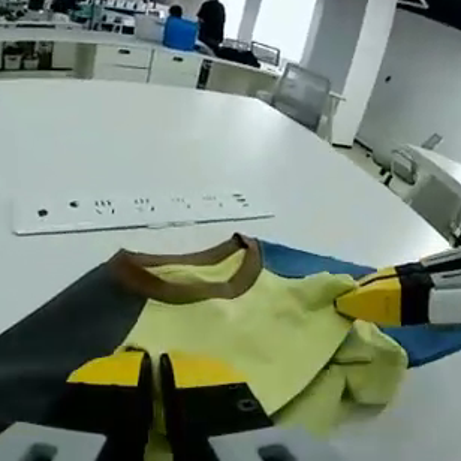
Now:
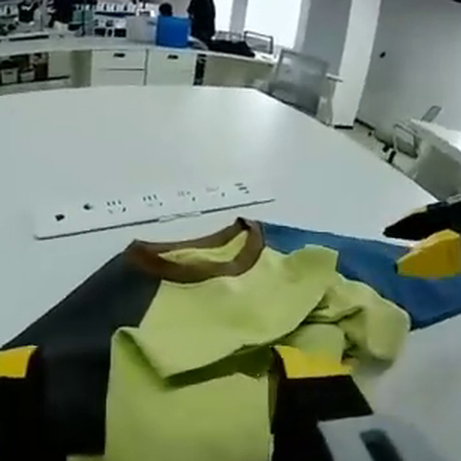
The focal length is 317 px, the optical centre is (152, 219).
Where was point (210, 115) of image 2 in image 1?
[212, 121]
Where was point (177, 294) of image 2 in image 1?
[164, 315]
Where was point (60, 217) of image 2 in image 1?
[43, 213]
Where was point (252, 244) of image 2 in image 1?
[249, 265]
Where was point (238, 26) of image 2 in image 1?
[246, 35]
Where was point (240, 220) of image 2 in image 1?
[237, 236]
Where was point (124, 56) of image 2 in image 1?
[130, 53]
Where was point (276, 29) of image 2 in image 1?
[283, 42]
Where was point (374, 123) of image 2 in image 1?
[373, 145]
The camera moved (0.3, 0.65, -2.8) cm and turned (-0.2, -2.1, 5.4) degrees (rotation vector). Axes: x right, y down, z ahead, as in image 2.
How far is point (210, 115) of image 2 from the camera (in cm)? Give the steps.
Match in image 1: (212, 121)
Lens distortion: too large to triangulate
Depth ≈ 65.3 cm
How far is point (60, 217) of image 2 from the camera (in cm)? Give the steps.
Match in image 1: (43, 213)
Lens distortion: small
Corrected for the turn = (43, 213) rotated by (0.2, 2.1, -5.4) degrees = (56, 222)
Shift in y = 222 - 217 = 5 px, too small to triangulate
Depth ≈ 32.3 cm
